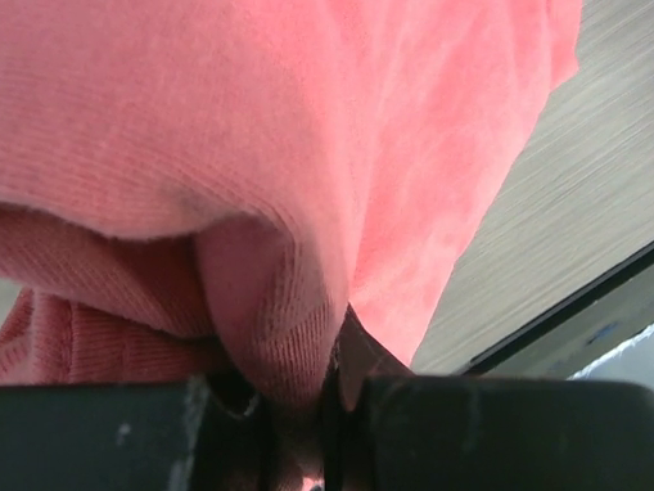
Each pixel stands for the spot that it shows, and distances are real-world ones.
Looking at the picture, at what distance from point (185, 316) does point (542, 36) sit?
0.21 meters

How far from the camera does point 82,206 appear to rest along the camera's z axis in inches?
2.42

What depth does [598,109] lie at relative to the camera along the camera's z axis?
0.986 feet

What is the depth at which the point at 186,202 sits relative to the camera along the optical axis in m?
0.07

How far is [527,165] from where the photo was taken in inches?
12.00

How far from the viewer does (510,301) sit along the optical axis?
0.40 meters

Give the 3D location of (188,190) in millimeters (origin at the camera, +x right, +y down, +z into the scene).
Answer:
(-19, -7, 68)

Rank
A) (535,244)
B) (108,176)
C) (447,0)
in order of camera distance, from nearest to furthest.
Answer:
1. (108,176)
2. (447,0)
3. (535,244)

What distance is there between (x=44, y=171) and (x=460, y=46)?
0.600 feet

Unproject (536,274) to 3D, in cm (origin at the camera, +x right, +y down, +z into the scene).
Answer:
(16.0, 2.2, 38.8)

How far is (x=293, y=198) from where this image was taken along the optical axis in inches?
2.91

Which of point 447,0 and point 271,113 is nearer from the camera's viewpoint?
point 271,113

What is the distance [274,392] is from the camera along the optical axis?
70 mm

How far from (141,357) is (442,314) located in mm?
309

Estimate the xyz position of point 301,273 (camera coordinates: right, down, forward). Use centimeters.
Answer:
(-0.4, 0.4, 7.6)

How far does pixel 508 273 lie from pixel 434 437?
361 mm

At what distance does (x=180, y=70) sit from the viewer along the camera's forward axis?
0.07 metres

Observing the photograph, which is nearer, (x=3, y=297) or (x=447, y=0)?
(x=447, y=0)

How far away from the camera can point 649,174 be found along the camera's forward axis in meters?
0.36

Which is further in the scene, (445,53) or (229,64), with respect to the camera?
(445,53)

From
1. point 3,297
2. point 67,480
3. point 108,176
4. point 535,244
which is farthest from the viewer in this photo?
point 535,244
